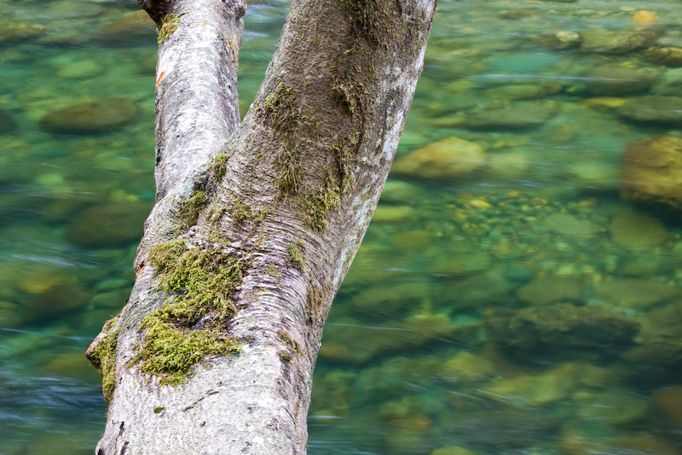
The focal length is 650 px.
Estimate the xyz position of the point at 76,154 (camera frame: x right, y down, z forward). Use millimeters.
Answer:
(-2500, -692, 6133)

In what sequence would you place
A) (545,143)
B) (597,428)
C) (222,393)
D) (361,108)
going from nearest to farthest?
(222,393), (361,108), (597,428), (545,143)

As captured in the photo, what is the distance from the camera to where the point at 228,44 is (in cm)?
279

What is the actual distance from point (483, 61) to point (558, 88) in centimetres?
117

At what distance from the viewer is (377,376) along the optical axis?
382cm

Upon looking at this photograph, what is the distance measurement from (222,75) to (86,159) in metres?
3.93

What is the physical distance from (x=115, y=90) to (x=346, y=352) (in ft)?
15.3

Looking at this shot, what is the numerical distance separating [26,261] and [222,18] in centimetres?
289

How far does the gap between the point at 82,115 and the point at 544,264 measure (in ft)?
15.8

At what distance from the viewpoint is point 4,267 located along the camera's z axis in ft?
15.4

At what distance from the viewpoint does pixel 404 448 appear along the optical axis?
3.39 meters

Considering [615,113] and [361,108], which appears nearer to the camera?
[361,108]

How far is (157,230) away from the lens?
1709mm

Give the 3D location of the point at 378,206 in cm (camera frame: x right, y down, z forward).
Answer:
(32, -18, 547)

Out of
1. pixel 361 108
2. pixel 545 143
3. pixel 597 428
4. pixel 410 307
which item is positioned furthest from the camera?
pixel 545 143

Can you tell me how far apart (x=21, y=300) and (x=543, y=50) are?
6.71 meters

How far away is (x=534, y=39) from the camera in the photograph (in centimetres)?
861

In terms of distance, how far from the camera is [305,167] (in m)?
1.53

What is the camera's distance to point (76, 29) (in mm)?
8688

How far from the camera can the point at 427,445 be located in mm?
3393

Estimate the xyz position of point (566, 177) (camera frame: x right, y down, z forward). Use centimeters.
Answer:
(203, -45, 585)

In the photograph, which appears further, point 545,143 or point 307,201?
point 545,143
